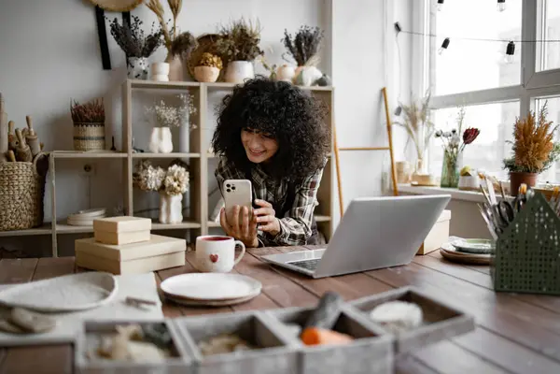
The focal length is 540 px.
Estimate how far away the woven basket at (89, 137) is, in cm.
311.5
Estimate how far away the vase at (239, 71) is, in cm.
329.3
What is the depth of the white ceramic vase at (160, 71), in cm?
318.9
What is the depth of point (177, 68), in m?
3.301
